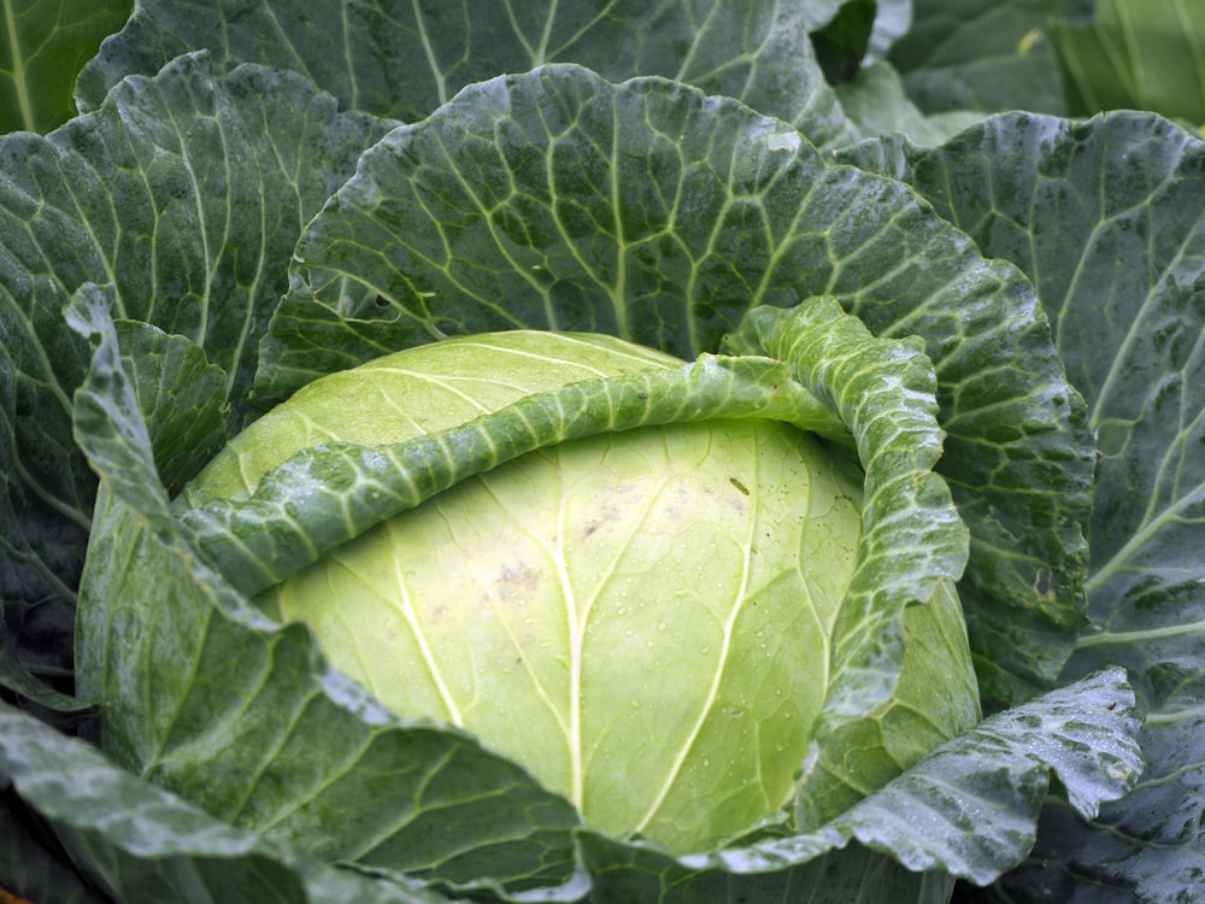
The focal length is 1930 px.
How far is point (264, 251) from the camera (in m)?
0.534
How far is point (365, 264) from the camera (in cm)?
51.8
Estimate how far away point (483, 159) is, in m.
0.509
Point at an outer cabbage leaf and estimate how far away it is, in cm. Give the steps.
Location: (691, 277)
Opposite edges: (371, 151), (1088, 452)
Apparent span = sqrt((1088 - 371)**2 + (452 - 151)**2) = 778 px
True span ~ 20.8 cm
Depth = focal length * true span / apparent span = 1930 * 20.8 / 778 = 51.6 cm
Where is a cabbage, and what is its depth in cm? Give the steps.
Location: (606, 588)
Opposite edges: (233, 444), (968, 727)
Apparent span = sqrt((968 - 233)**2 + (727 - 444)**2) = 788 px
True span ~ 18.4 cm
Depth = focal length * true span / apparent span = 1930 * 18.4 / 788 = 45.1 cm
